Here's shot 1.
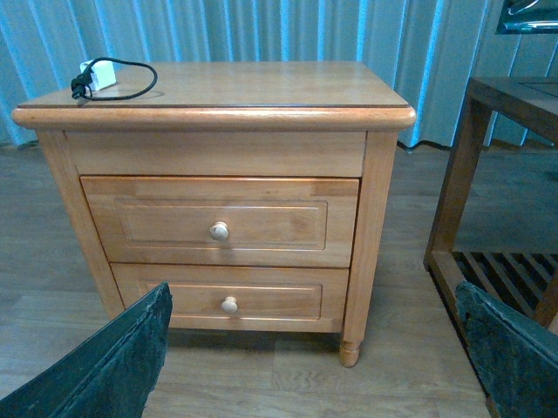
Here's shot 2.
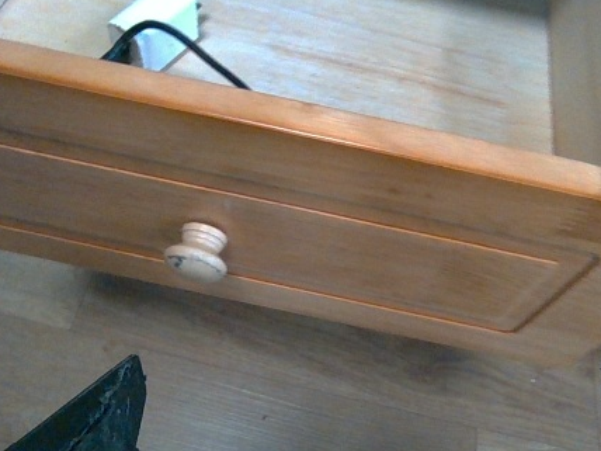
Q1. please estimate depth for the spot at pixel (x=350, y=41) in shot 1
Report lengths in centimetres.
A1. 138.0

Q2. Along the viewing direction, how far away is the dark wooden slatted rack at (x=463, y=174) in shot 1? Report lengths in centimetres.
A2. 75.2

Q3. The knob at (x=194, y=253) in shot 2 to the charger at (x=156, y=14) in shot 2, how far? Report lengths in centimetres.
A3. 15.7

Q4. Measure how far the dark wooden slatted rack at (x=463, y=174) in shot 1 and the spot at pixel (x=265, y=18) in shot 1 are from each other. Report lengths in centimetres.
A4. 103.4

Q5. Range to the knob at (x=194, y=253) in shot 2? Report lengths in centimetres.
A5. 21.8

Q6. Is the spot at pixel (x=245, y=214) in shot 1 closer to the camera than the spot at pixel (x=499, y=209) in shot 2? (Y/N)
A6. N

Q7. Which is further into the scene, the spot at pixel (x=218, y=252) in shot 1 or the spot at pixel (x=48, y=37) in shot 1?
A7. spot at pixel (x=48, y=37) in shot 1

